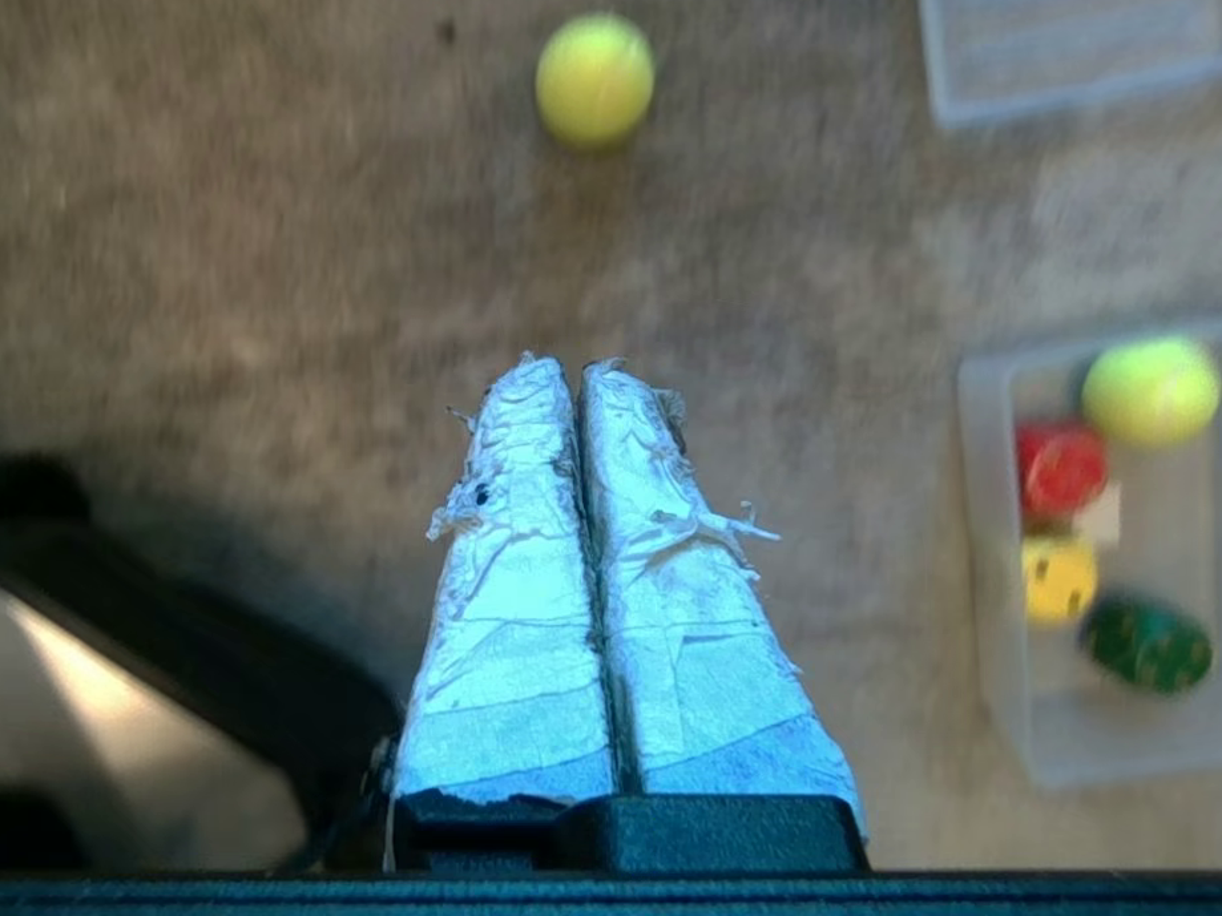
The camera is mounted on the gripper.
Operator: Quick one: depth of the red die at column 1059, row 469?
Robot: That's 52.1 cm.
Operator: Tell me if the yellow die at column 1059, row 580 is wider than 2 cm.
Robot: yes
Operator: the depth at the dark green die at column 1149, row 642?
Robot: Close to 54.2 cm.
